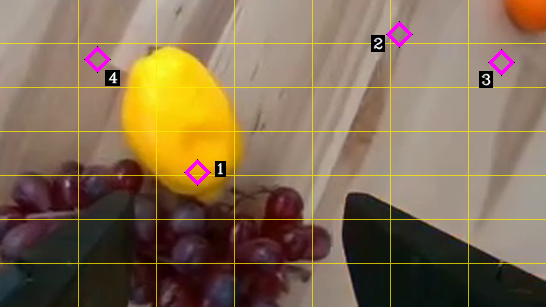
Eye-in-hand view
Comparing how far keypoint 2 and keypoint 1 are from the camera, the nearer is keypoint 1.
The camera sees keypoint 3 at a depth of 353 mm.
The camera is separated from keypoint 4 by 245 mm.
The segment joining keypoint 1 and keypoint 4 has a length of 75 mm.
